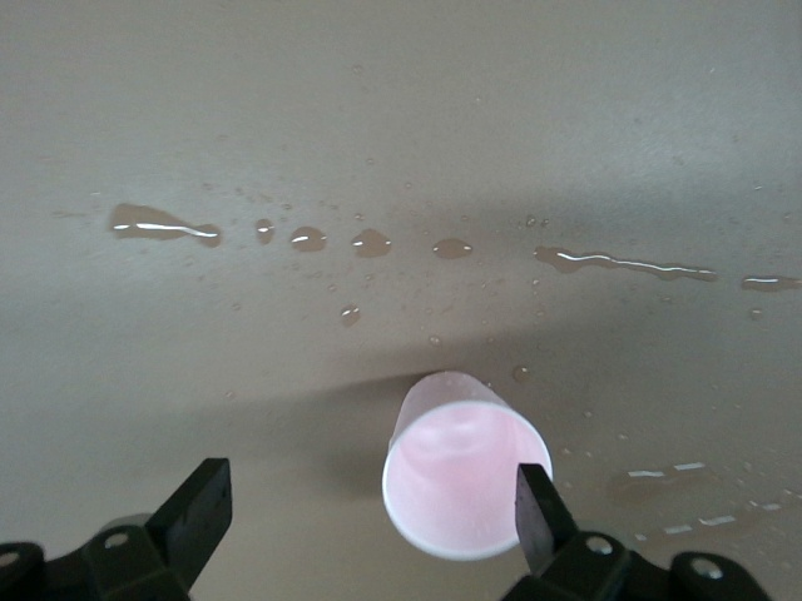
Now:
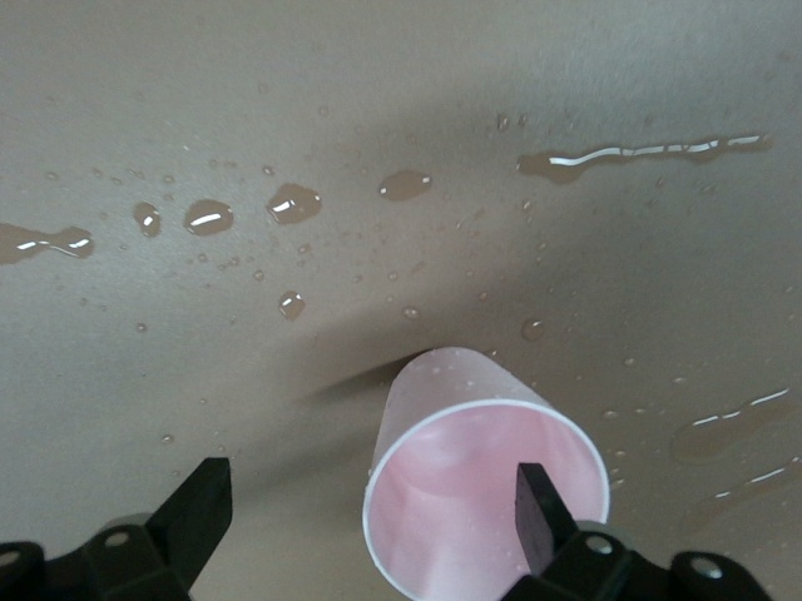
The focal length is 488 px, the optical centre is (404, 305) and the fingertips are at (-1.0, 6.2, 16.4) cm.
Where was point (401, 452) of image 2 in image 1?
[413, 437]
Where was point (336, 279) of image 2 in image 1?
[387, 304]
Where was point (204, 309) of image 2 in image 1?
[286, 304]
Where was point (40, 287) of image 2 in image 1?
[173, 261]
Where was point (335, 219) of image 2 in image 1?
[397, 261]
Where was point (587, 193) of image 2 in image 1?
[580, 283]
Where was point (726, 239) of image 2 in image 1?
[674, 339]
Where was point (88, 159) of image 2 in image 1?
[235, 181]
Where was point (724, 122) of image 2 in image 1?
[686, 255]
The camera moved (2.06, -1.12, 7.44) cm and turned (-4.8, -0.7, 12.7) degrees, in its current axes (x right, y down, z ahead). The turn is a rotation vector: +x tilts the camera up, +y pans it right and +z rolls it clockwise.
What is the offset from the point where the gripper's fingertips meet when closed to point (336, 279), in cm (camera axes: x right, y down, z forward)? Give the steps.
In image 1: (387, 304)
Lens distortion: small
With the camera's turn undone = (387, 304) rotated by (4.8, 0.7, -12.7) degrees = (389, 266)
Parallax in x = 389 - 336 = 53 px
Pixels from centre = 389 - 404 = -15 px
Depth = (focal length * move right - pixels from centre * move ahead) / parallax = (488 * 2.06 - (-15) * 7.44) / 53 = (1005.28 - (-111.6)) / 53 = 1116.88 / 53 = 21.1 cm
Right of the camera = (x - centre x) * depth / focal length = (336 - 404) * 21.1 / 488 = -2.9 cm
Down from the camera = (y - centre y) * depth / focal length = (279 - 305) * 21.1 / 488 = -1.1 cm
Offset = (right, down, depth) - fingertips = (-2.9, -1.1, 21.1) - (-1.0, 6.2, 16.4) = (-1.9, -7.3, 4.7) cm
Between the fingers? no
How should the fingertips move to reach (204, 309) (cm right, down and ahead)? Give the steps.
In image 1: (286, 304)
Lens distortion: small
With the camera's turn undone = (286, 304) rotated by (4.8, 0.7, -12.7) degrees = (290, 289)
Parallax in x = 290 - 204 = 86 px
Pixels from centre = 290 - 404 = -114 px
Depth = (focal length * move right - pixels from centre * move ahead) / parallax = (488 * 2.06 - (-114) * 7.44) / 86 = (1005.28 - (-848.16)) / 86 = 1853.44 / 86 = 21.6 cm
Right of the camera = (x - centre x) * depth / focal length = (204 - 404) * 21.6 / 488 = -8.9 cm
Down from the camera = (y - centre y) * depth / focal length = (309 - 305) * 21.6 / 488 = 0.2 cm
Offset = (right, down, depth) - fingertips = (-8.9, 0.2, 21.6) - (-1.0, 6.2, 16.4) = (-7.9, -6.0, 5.2) cm
Between the fingers? no
